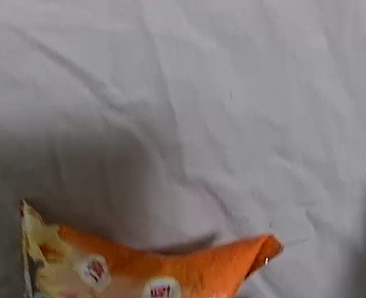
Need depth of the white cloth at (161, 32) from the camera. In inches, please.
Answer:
Estimated at 4.2 inches.
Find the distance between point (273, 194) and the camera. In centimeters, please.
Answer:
That's 12.4 centimeters.
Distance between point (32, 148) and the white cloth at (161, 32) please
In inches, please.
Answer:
Just about 2.1 inches.
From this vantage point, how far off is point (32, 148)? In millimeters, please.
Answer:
Depth: 102 millimeters.
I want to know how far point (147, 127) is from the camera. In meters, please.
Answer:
Maybe 0.110 meters.
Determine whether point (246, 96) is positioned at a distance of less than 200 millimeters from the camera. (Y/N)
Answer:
Y
